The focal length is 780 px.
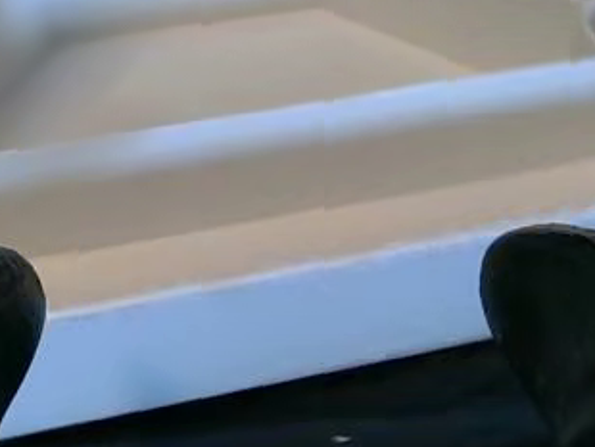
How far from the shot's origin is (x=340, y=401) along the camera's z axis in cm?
14.9

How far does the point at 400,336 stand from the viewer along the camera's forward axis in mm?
144

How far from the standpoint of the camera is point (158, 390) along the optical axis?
0.137 metres

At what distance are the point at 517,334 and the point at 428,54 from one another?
15.9 centimetres

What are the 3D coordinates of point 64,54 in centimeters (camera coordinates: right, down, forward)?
(-7.3, -5.3, 23.4)

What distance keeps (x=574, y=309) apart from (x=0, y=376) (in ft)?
0.201

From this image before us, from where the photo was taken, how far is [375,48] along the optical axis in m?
0.239

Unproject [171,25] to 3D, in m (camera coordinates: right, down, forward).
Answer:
(-0.041, -0.065, 0.248)

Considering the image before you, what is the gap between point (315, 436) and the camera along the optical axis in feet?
0.471

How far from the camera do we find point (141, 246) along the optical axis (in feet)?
0.548

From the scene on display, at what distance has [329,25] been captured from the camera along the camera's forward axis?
9.84 inches

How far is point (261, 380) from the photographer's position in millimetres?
143

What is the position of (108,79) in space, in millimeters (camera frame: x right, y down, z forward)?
(-57, -43, 225)

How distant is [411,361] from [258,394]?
31 millimetres

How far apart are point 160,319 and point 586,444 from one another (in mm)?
68

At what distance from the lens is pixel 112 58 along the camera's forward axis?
233mm
